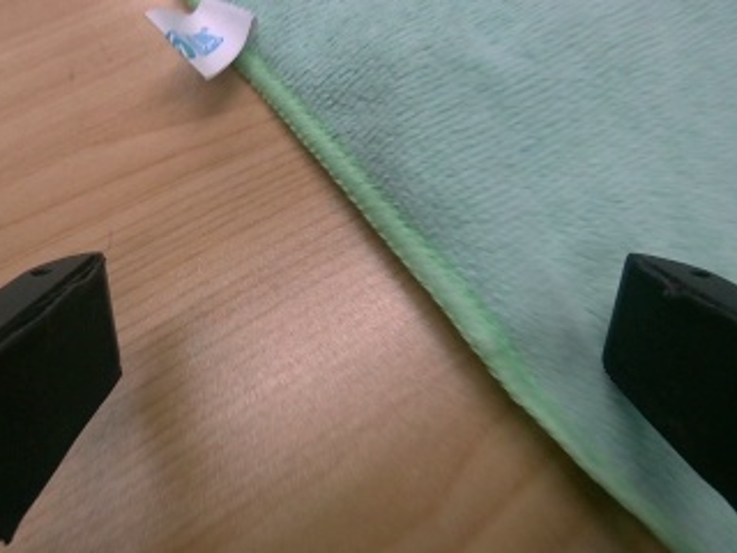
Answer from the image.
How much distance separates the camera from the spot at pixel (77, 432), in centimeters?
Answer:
About 7.0 centimeters.
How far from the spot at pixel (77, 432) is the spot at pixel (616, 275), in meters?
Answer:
About 0.108 meters.
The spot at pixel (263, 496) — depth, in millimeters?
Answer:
About 92 millimeters.
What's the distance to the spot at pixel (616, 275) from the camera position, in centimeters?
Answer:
About 11.3 centimeters.
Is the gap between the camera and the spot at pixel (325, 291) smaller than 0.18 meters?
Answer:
Yes.
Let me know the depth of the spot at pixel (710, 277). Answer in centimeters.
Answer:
About 7.7 centimeters.
